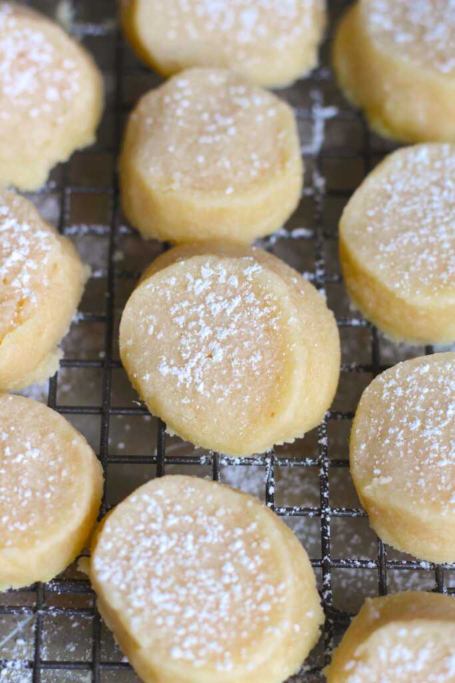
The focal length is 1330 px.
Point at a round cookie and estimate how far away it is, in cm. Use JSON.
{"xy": [230, 347], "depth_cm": 26.6}
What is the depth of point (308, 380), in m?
0.266
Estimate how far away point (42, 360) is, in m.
0.279
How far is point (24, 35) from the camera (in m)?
0.300
